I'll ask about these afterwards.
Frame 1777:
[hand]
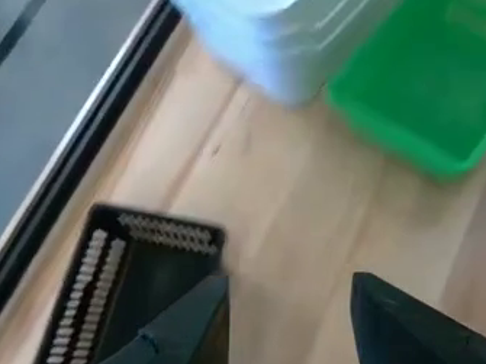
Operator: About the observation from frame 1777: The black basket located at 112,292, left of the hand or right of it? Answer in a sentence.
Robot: I'm going with left.
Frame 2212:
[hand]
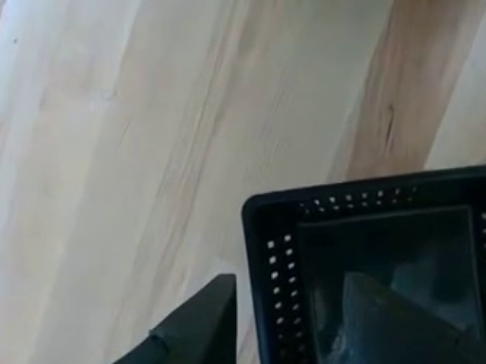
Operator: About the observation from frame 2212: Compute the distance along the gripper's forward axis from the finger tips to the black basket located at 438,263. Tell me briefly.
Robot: Something like 11.6 centimeters.
